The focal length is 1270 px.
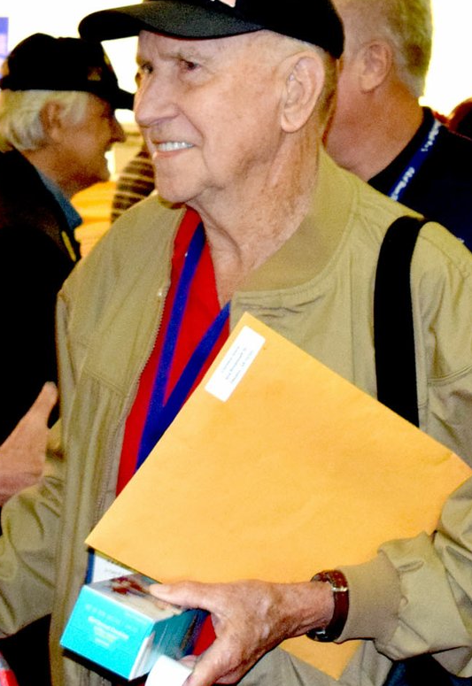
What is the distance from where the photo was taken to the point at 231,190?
1.59 m

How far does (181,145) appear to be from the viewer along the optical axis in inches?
62.2

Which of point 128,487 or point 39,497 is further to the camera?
point 39,497

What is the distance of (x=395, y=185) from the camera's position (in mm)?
2262

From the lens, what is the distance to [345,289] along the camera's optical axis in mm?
1527

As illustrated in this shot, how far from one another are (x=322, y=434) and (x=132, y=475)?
28cm

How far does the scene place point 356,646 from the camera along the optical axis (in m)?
1.51

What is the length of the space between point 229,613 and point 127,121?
8.69 meters

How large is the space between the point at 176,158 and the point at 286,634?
59 centimetres

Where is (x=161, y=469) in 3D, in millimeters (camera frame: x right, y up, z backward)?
(-85, -145, -1455)

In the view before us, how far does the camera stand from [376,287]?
150 centimetres

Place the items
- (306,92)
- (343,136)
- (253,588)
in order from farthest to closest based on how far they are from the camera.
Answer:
1. (343,136)
2. (306,92)
3. (253,588)

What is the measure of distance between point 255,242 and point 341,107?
84cm

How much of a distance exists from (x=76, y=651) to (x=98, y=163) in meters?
2.40

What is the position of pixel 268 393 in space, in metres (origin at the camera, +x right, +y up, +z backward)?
(0.04, -0.06, -1.47)

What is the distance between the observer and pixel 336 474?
1.49 m

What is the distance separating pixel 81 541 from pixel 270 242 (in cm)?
46

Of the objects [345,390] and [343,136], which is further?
[343,136]

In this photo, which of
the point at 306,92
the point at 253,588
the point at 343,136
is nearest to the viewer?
the point at 253,588

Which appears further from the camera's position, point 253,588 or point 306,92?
point 306,92

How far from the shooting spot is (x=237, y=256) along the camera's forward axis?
1.66 meters

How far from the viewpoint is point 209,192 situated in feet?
5.23

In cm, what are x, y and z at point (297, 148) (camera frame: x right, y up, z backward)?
(8, 25, -163)
